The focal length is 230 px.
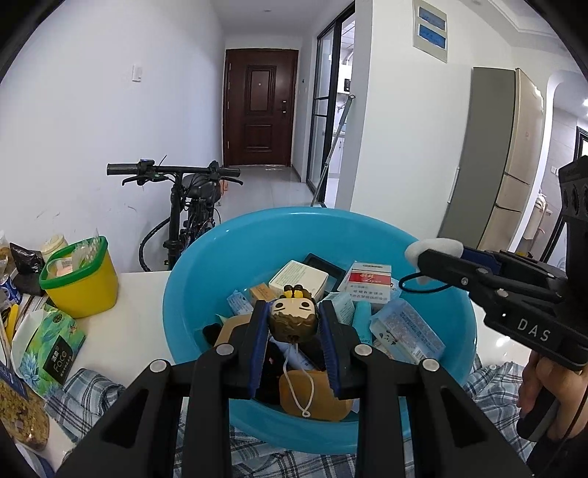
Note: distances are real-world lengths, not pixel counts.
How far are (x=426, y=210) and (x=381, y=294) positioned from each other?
173.0 centimetres

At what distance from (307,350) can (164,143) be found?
1554mm

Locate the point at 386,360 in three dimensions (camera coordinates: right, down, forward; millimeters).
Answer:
(34, 41, 70)

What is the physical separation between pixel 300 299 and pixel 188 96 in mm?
2129

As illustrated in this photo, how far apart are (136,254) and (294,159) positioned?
3228 mm

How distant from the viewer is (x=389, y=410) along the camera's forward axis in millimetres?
47

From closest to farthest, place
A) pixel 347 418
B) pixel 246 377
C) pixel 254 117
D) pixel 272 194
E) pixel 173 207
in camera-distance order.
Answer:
pixel 246 377
pixel 347 418
pixel 173 207
pixel 272 194
pixel 254 117

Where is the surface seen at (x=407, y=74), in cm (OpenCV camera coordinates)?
(74.7, -113.1, 100.4)

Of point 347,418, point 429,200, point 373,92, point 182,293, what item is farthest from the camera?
point 429,200

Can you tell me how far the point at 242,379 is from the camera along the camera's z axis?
6.8 cm

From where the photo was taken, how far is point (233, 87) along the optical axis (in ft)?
9.756

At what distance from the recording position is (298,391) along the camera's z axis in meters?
0.154

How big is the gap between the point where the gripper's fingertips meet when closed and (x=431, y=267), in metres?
0.098

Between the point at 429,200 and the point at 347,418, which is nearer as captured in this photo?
the point at 347,418

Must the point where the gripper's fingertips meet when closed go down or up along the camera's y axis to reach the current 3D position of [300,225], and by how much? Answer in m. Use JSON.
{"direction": "up", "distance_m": 0.072}

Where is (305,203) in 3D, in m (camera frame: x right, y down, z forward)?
(0.150, -0.530, 2.640)

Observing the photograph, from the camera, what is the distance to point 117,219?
0.764 m

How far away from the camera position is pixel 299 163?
10.892ft

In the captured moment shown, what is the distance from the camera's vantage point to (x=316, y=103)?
8.113 ft

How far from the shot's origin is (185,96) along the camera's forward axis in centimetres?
139.6

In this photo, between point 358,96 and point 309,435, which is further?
point 358,96

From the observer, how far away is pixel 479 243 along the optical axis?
128.2 centimetres

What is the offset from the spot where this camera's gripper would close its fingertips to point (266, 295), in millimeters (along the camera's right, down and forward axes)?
(-31, 19, 126)

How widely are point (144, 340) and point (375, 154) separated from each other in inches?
59.29

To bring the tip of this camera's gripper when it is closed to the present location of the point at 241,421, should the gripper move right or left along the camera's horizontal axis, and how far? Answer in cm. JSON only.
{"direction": "left", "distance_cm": 3.1}

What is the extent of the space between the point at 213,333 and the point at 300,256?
0.211 meters

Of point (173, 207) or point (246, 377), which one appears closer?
point (246, 377)
